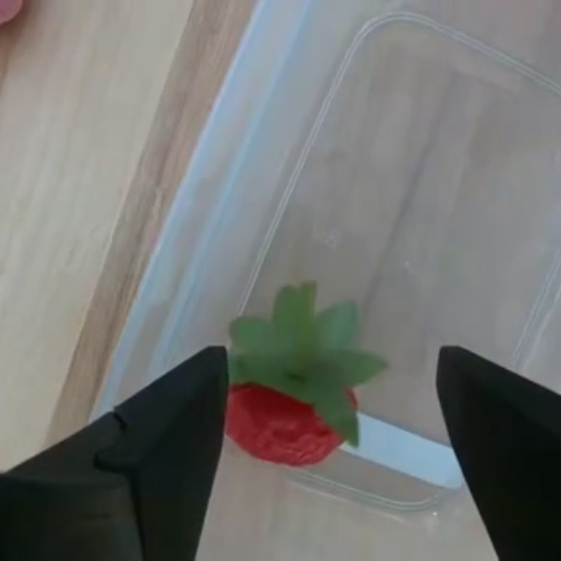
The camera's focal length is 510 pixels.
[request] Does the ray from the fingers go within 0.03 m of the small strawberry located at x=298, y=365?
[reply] Yes
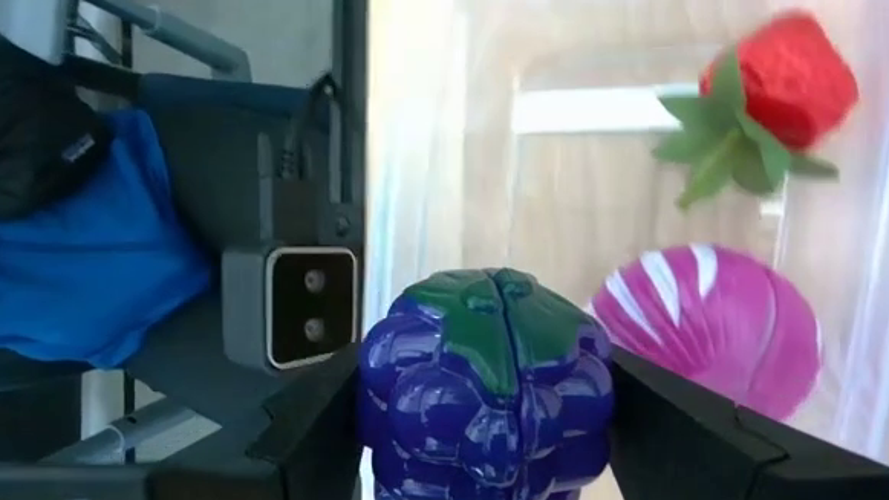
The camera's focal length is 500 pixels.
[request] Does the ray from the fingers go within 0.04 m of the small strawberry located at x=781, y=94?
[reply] No
